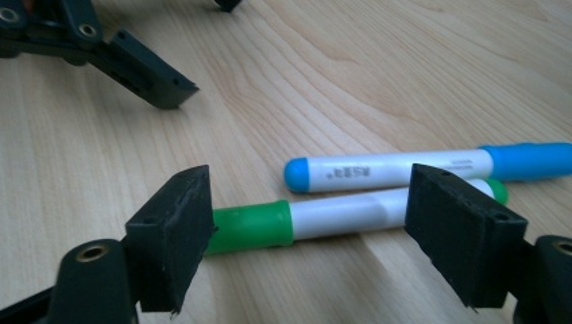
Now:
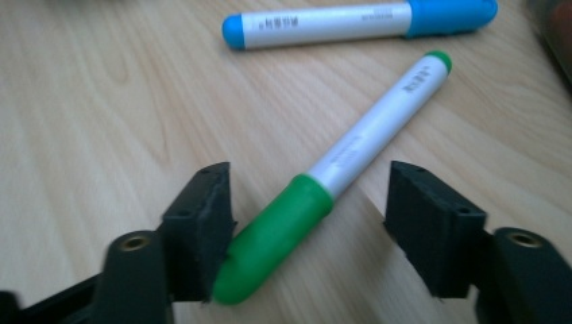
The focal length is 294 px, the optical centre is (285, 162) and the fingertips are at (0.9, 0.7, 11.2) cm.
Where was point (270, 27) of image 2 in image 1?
[339, 177]
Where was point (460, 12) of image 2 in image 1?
[546, 164]
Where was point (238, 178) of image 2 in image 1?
out of view
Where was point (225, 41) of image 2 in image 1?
[287, 183]
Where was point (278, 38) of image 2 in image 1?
[346, 187]
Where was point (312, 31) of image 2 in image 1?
[381, 179]
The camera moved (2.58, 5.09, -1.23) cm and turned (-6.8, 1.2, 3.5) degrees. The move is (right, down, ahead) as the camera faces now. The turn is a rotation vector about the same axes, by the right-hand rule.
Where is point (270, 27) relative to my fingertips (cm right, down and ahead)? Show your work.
Match in image 1: (339, 177)
Lens distortion: small
Without the rotation = (339, 177) rotated by (6.8, -1.2, -3.5) degrees = (332, 139)
Shift in y = 139 - 27 = 112 px
Pixels from centre = 139 - 162 = -23 px
Depth = (focal length * move down - pixels from centre * move ahead) / shift = (294 * 5.09 - (-23) * (-1.23)) / 112 = (1496.46 - 28.29) / 112 = 1468.17 / 112 = 13.1 cm
Right of the camera = (x - centre x) * depth / focal length = (270 - 285) * 13.1 / 294 = -0.7 cm
Down from the camera = (y - centre y) * depth / focal length = (27 - 162) * 13.1 / 294 = -6.0 cm
Offset = (right, down, depth) - fingertips = (-0.7, -6.0, 13.1) - (0.9, 0.7, 11.2) = (-1.6, -6.7, 1.9) cm
Between the fingers? no
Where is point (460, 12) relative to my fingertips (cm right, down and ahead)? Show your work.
Match in image 1: (546, 164)
Lens distortion: small
Without the rotation = (546, 164) rotated by (6.8, -1.2, -3.5) degrees = (536, 114)
Shift in y = 114 - 12 = 102 px
Pixels from centre = 114 - 162 = -48 px
Depth = (focal length * move down - pixels from centre * move ahead) / shift = (294 * 5.09 - (-48) * (-1.23)) / 102 = (1496.46 - 59.04) / 102 = 1437.42 / 102 = 14.1 cm
Right of the camera = (x - centre x) * depth / focal length = (460 - 285) * 14.1 / 294 = 8.4 cm
Down from the camera = (y - centre y) * depth / focal length = (12 - 162) * 14.1 / 294 = -7.2 cm
Offset = (right, down, depth) - fingertips = (8.4, -7.2, 14.1) - (0.9, 0.7, 11.2) = (7.5, -7.9, 2.9) cm
Between the fingers? no
